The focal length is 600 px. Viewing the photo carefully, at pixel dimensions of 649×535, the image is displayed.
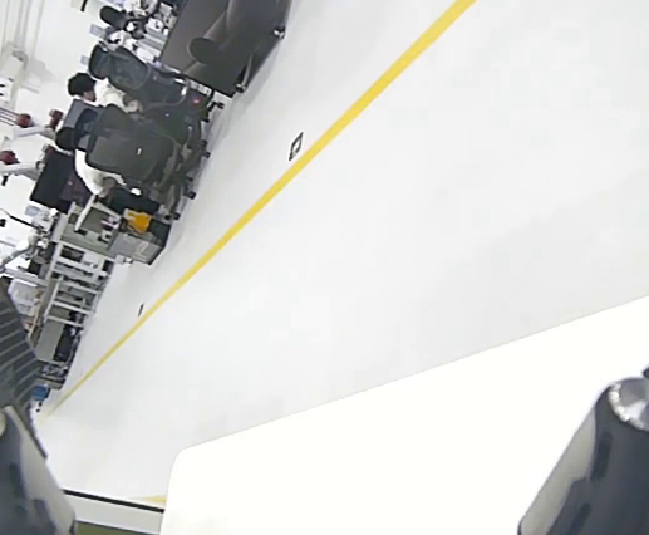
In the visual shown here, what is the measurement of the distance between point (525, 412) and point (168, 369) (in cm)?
294.8

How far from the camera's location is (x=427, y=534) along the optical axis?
40.9 cm

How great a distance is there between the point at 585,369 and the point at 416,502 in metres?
0.166

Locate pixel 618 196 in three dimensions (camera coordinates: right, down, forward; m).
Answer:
(0.560, -0.136, 1.102)

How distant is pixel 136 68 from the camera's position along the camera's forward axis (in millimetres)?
3117

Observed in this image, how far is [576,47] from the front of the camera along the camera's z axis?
1308 millimetres

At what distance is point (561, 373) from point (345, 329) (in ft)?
4.760

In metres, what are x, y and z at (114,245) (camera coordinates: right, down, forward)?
(-1.242, -0.137, 3.540)

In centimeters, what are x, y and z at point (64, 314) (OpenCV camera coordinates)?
(-193.5, 34.2, 447.2)

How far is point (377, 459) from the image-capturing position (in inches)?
18.93

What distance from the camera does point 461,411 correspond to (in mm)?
414

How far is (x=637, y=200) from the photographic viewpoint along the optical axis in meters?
1.061

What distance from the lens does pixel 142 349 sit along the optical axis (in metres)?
3.476

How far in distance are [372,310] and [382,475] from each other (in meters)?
1.239

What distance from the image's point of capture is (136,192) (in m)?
3.303

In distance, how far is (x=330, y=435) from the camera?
0.552 metres
